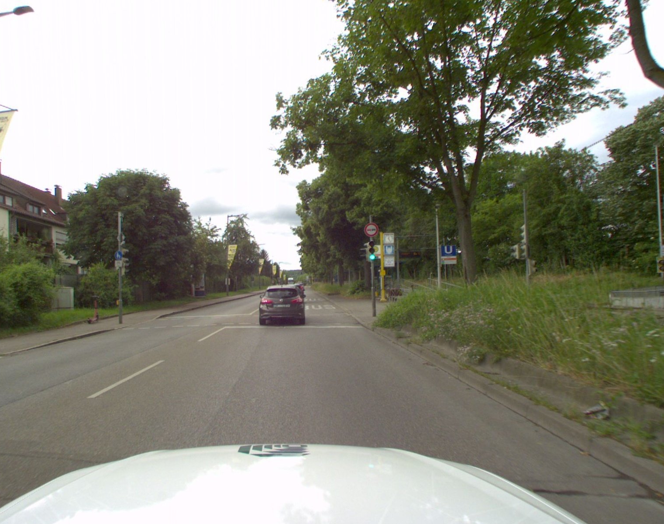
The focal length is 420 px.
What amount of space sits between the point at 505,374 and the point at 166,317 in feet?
62.0

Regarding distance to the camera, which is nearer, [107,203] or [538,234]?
[107,203]

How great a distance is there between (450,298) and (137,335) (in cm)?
995

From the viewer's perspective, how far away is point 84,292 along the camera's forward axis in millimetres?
23774

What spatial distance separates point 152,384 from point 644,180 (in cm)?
3563

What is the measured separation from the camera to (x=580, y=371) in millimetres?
5075

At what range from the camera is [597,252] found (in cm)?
3193

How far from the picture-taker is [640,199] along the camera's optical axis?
31.1m

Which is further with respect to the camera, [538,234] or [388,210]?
[538,234]

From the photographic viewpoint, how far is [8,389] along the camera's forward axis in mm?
5922

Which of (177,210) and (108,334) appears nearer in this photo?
(108,334)

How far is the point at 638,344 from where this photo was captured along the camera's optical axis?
18.2 ft

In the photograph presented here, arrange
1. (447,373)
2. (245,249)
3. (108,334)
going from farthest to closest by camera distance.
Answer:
1. (245,249)
2. (108,334)
3. (447,373)

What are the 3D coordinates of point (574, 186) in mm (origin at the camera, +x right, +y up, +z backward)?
(16192, 5044, -32395)

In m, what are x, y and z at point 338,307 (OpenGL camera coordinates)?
(0.18, -2.78, -25.90)

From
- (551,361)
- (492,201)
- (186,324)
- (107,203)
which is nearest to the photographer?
(551,361)

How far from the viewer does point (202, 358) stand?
338 inches

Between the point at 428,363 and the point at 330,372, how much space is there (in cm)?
199

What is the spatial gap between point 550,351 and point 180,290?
3744 cm

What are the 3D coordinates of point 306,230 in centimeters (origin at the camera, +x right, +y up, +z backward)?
(-300, 316, -4435)

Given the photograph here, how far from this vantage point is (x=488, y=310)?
8.32 meters

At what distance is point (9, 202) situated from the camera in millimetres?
30867

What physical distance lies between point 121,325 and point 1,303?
5.08 meters
